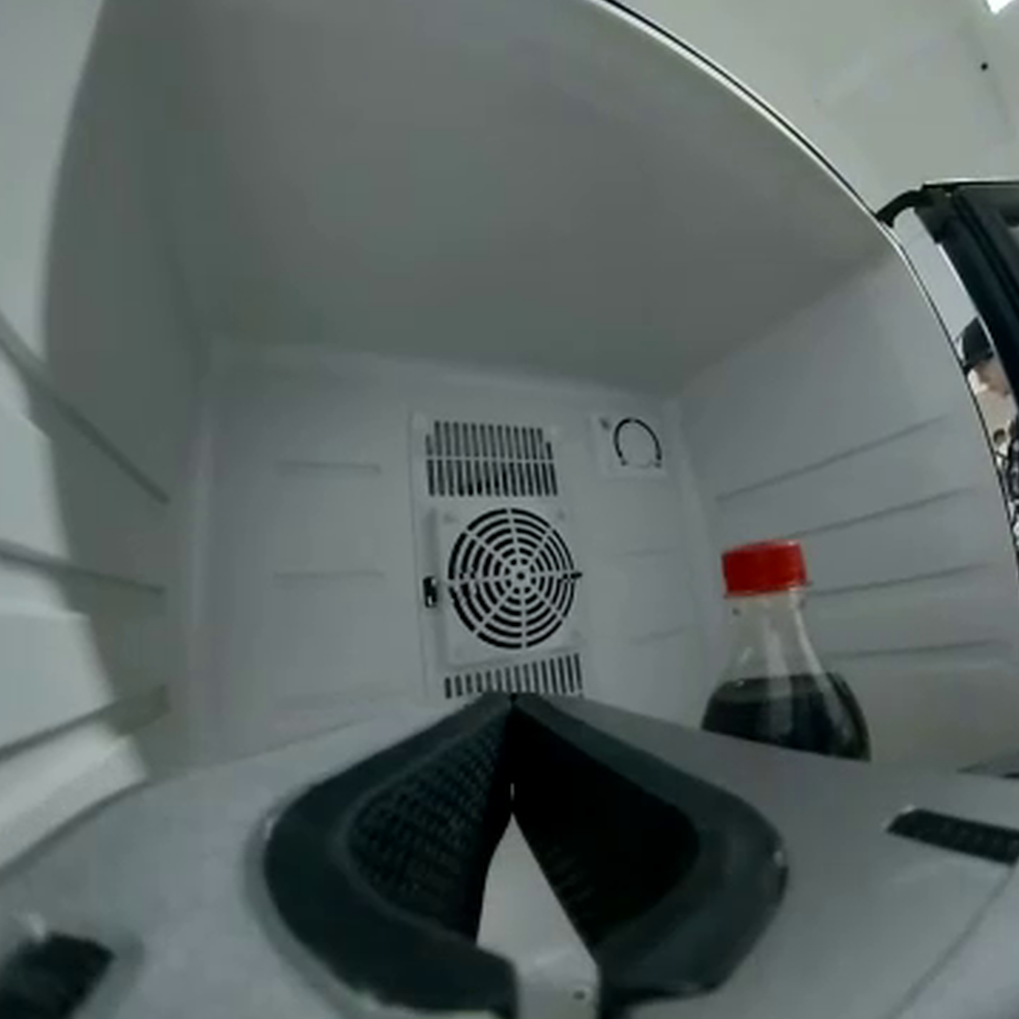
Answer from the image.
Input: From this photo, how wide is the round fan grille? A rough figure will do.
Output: 8 cm.
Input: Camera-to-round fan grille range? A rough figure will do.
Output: 24 cm.
